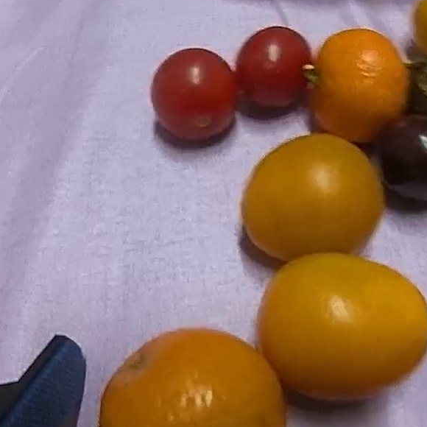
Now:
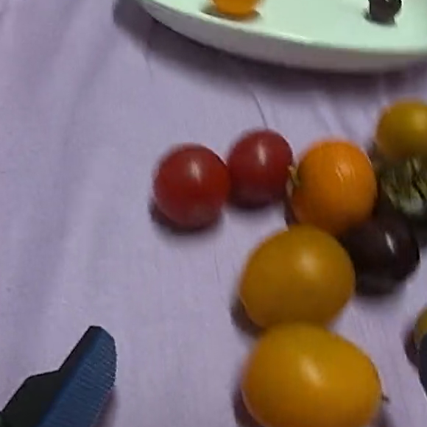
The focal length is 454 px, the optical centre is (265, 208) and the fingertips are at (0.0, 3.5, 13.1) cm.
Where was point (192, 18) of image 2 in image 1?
out of view
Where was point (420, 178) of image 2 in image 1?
out of view
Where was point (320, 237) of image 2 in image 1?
[342, 148]
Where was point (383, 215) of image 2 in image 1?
[420, 113]
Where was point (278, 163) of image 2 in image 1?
[293, 60]
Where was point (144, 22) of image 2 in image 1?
out of view
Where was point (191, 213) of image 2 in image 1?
[194, 124]
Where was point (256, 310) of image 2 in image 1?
[263, 237]
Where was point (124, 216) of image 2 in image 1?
[124, 135]
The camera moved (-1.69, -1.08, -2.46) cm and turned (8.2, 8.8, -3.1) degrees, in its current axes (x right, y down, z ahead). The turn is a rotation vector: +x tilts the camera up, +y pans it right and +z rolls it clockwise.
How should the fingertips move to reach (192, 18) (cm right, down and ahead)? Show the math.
Match in image 1: out of view, so can't triangulate
Depth by eye ≈ 22.6 cm
Right of the camera ≈ -3.9 cm
Down from the camera ≈ -10.2 cm
From the fingertips = (right, down, depth) - fingertips = (-3.9, -10.2, 22.6) - (0.0, 3.5, 13.1) = (-3.9, -13.7, 9.5) cm
Would closing now pinch that exact spot? no
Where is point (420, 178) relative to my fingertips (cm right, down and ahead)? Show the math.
Match in image 1: out of view, so can't triangulate
Depth by eye ≈ 18.0 cm
Right of the camera ≈ 6.4 cm
Down from the camera ≈ -1.3 cm
From the fingertips = (right, down, depth) - fingertips = (6.4, -1.3, 18.0) - (0.0, 3.5, 13.1) = (6.4, -4.8, 4.9) cm
Would closing now pinch that exact spot? no
